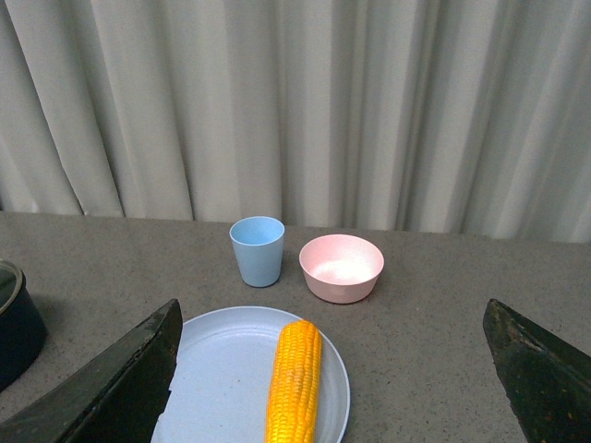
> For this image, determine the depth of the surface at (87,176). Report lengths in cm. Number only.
67.6
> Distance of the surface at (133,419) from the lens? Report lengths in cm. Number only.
7.6
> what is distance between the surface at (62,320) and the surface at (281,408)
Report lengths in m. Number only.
0.347
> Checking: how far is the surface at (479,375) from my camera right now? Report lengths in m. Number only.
0.405
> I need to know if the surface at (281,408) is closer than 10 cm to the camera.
Nope.
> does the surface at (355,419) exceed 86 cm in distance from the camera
Nope.
